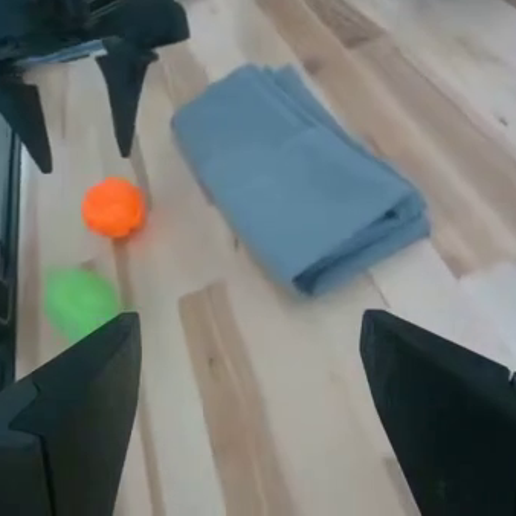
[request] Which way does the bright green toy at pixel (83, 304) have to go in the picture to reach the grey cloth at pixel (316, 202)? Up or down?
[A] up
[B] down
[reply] A
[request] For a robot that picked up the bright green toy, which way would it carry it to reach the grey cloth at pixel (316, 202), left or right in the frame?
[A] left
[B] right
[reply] B
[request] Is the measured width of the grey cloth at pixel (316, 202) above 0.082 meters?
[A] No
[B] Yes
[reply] B
